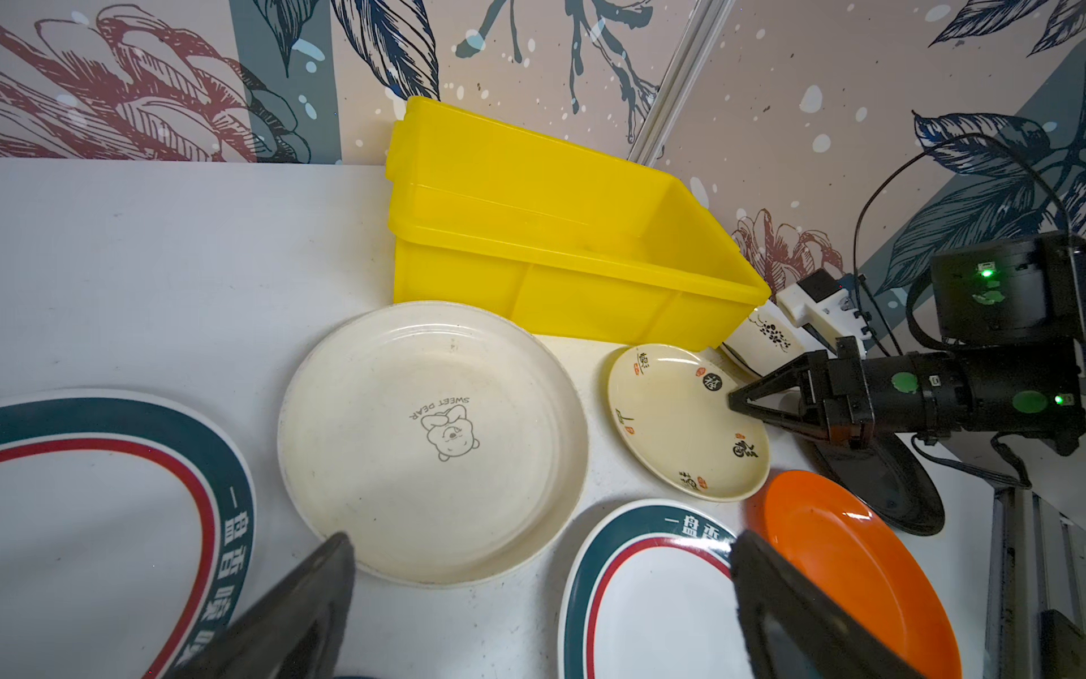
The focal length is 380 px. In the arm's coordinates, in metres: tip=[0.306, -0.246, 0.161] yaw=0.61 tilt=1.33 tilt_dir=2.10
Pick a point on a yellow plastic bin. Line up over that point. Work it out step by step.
Yellow plastic bin: pixel (594, 265)
Where the gripper would land: (440, 675)
Error right in the image ~ 0.069 m
Error up in the image ~ 0.237 m
Image right, in the arm's axes = (cos(yaw), sin(yaw)) = (cos(0.61), sin(0.61)) = (0.820, 0.573)
Image up, in the arm's axes = (-sin(yaw), cos(yaw)) = (-0.573, 0.820)
Move = error right * image right + error up * image up = 0.069 * (0.820, 0.573) + 0.237 * (-0.573, 0.820) = (-0.079, 0.234) m
New position = tip + move = (0.306, -0.246) + (-0.079, 0.234) = (0.227, -0.012) m
Length of the move = sqrt((-0.079)**2 + 0.234**2) = 0.247 m
Already lined up (within 0.02 m)? 0.247 >= 0.02, so no
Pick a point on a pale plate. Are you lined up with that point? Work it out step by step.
Pale plate: pixel (435, 428)
Where the gripper would land: (440, 675)
Error right in the image ~ -0.028 m
Error up in the image ~ 0.128 m
Image right, in the arm's axes = (cos(yaw), sin(yaw)) = (cos(0.61), sin(0.61)) = (0.820, 0.573)
Image up, in the arm's axes = (-sin(yaw), cos(yaw)) = (-0.573, 0.820)
Move = error right * image right + error up * image up = -0.028 * (0.820, 0.573) + 0.128 * (-0.573, 0.820) = (-0.096, 0.089) m
New position = tip + move = (0.306, -0.246) + (-0.096, 0.089) = (0.210, -0.157) m
Length of the move = sqrt((-0.096)**2 + 0.089**2) = 0.131 m
Lined up (within 0.02 m)? 0.131 >= 0.02, so no
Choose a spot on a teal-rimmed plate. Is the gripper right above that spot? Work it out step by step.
Teal-rimmed plate: pixel (650, 609)
Where the gripper would land: (440, 675)
Error right in the image ~ 0.127 m
Error up in the image ~ 0.035 m
Image right, in the arm's axes = (cos(yaw), sin(yaw)) = (cos(0.61), sin(0.61)) = (0.820, 0.573)
Image up, in the arm's axes = (-sin(yaw), cos(yaw)) = (-0.573, 0.820)
Move = error right * image right + error up * image up = 0.127 * (0.820, 0.573) + 0.035 * (-0.573, 0.820) = (0.084, 0.101) m
New position = tip + move = (0.306, -0.246) + (0.084, 0.101) = (0.390, -0.145) m
Length of the move = sqrt(0.084**2 + 0.101**2) = 0.131 m
Lined up (within 0.02 m)? 0.131 >= 0.02, so no
